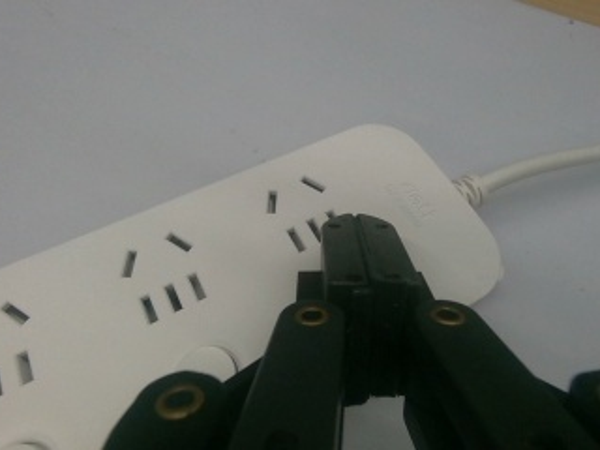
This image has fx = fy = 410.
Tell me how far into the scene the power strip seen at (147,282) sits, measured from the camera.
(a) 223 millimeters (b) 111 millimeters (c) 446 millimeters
(b) 111 millimeters
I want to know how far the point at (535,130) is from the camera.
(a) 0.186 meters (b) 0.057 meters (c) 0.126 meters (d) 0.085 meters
(a) 0.186 meters
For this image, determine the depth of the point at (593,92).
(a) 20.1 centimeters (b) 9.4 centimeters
(a) 20.1 centimeters
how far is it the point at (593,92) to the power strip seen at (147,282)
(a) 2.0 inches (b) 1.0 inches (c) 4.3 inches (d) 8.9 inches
(d) 8.9 inches
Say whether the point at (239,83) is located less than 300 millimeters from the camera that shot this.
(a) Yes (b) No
(a) Yes
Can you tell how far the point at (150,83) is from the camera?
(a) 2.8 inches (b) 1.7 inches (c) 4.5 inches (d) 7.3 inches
(d) 7.3 inches
